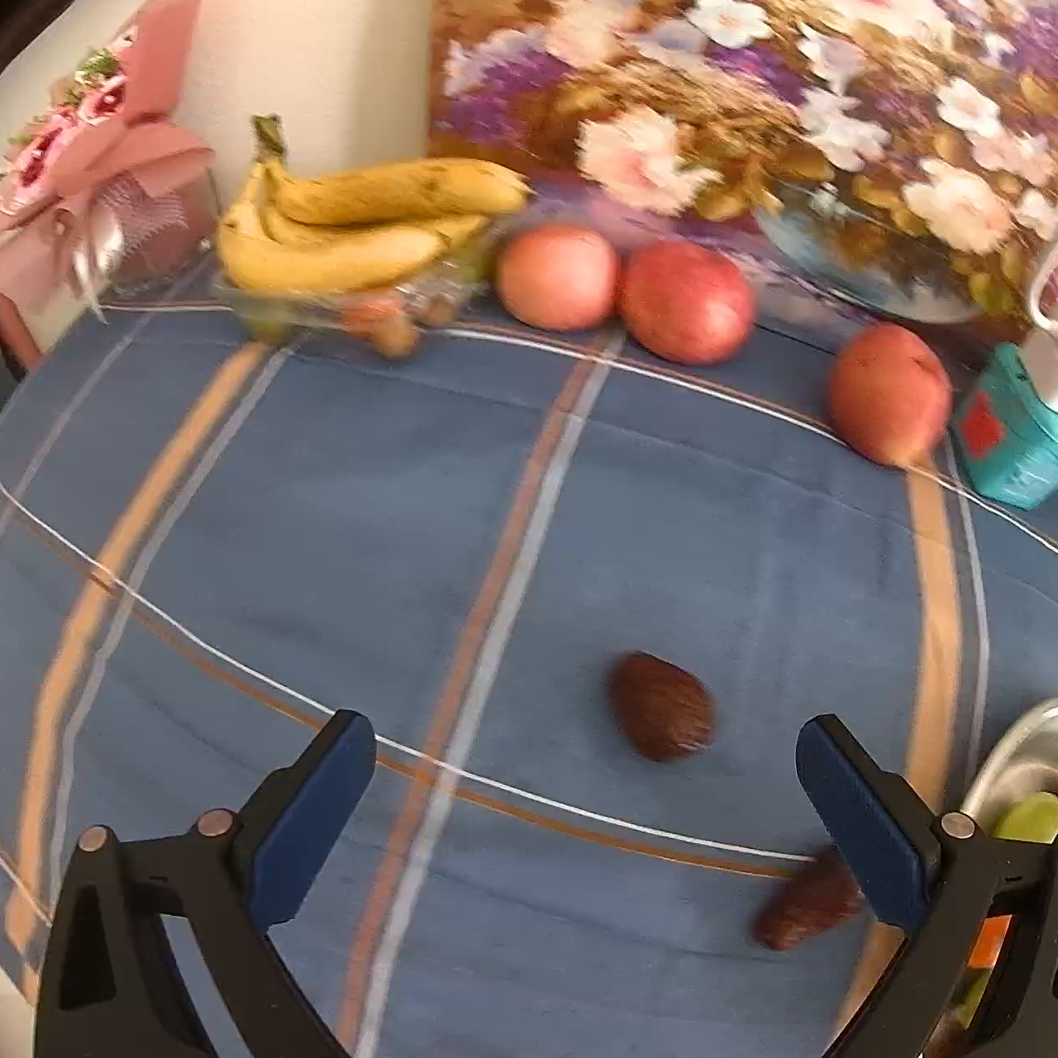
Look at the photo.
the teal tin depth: 23 cm.
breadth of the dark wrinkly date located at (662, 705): 3 cm.
